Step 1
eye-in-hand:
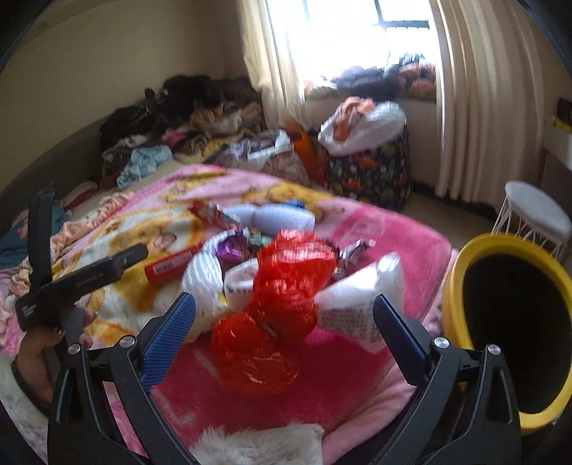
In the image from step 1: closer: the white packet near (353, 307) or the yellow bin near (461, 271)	white packet
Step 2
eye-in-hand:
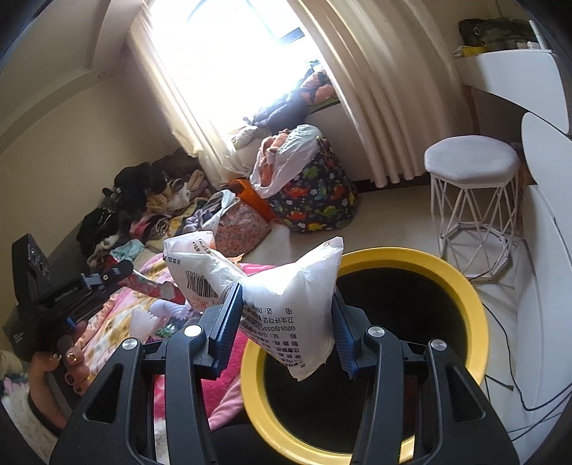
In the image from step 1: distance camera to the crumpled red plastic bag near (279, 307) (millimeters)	141
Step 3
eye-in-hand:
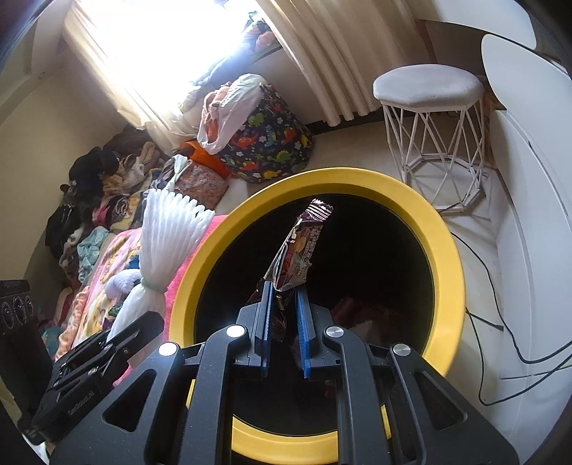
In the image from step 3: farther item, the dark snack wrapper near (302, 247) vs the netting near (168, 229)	netting
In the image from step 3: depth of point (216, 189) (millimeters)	1508
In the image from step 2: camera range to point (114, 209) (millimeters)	1488
